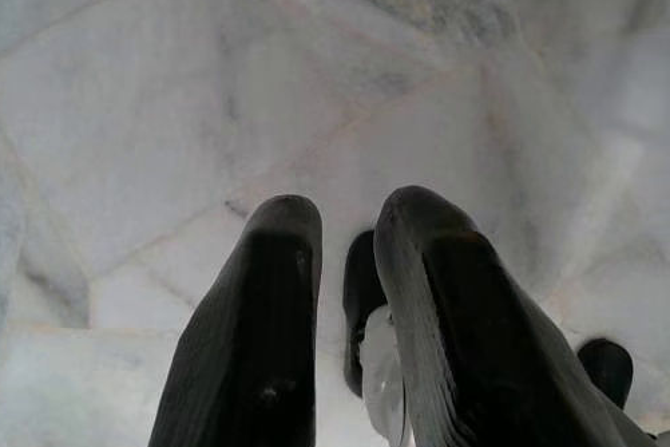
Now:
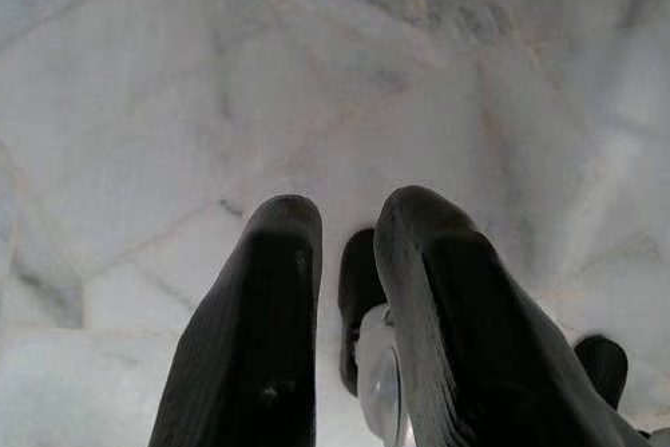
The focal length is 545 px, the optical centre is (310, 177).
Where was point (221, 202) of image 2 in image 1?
[226, 203]
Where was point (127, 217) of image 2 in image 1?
[133, 217]
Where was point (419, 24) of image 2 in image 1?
[423, 28]
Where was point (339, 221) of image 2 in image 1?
[342, 222]
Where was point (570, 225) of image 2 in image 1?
[574, 228]
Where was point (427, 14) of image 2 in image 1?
[432, 17]
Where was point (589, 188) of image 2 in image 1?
[593, 190]
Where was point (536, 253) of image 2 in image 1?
[541, 256]
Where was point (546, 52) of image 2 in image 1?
[550, 56]
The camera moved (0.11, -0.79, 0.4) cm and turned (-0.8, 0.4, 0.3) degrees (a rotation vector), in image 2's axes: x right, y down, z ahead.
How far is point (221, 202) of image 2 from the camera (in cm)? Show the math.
In image 1: (226, 203)
Lens distortion: small
With the camera's turn undone = (226, 203) rotated by (0.8, -0.4, -0.3) degrees = (222, 196)
Shift in y = 196 - 202 = -6 px, too small to triangulate
Depth ≈ 69.2 cm
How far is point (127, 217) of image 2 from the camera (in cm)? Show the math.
In image 1: (133, 217)
Lens distortion: small
With the camera's turn undone = (133, 217) rotated by (0.8, -0.4, -0.3) degrees = (129, 210)
Shift in y = 210 - 217 = -7 px, too small to triangulate
Depth ≈ 69.0 cm
